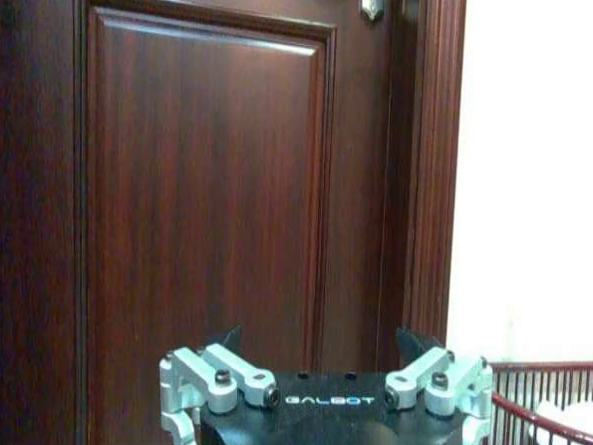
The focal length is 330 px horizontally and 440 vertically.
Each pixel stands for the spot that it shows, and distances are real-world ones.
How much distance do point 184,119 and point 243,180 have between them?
127 mm

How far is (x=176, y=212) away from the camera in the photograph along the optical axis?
580 mm

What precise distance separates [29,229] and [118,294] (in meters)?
0.155

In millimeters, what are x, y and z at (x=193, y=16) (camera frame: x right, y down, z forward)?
(-176, -265, 565)

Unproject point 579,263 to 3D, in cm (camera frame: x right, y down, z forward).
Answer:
(53.7, 5.9, 60.2)

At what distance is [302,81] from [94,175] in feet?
1.245

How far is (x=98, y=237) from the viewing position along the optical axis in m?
0.559

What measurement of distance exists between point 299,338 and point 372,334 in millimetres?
146

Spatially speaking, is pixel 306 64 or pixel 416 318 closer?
pixel 416 318

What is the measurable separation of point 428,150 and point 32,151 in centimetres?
64.2

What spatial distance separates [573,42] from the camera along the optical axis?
579mm

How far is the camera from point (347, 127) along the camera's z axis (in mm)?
621

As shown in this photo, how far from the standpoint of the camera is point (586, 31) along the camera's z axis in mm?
582

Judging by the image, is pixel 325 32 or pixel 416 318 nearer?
pixel 416 318

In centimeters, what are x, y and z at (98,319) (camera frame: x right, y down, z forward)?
(-34.5, 12.7, 56.8)

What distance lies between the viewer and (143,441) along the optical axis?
1.947ft

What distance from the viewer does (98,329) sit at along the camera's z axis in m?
0.570

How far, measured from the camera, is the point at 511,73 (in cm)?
56.4

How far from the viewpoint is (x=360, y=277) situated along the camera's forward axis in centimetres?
63.6

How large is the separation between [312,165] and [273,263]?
15.7 cm
